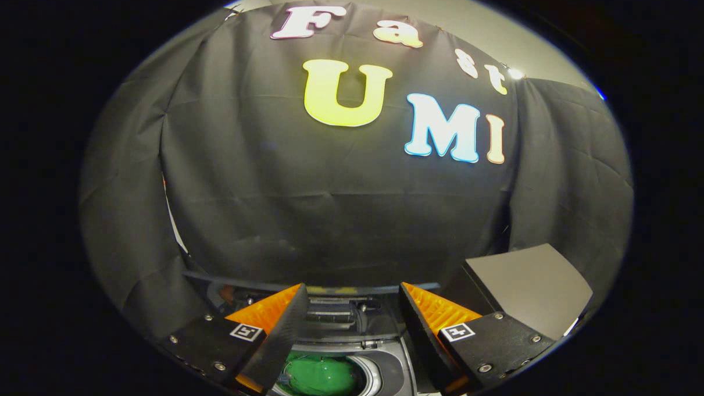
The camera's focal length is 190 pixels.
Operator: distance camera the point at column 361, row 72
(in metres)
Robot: 0.57 m
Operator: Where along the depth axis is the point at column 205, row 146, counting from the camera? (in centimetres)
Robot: 45 cm
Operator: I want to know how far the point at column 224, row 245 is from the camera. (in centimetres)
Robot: 56 cm
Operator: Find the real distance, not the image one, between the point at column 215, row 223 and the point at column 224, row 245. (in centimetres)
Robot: 10 cm
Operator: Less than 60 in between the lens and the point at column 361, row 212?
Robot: yes
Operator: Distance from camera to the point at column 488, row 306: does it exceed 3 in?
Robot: yes
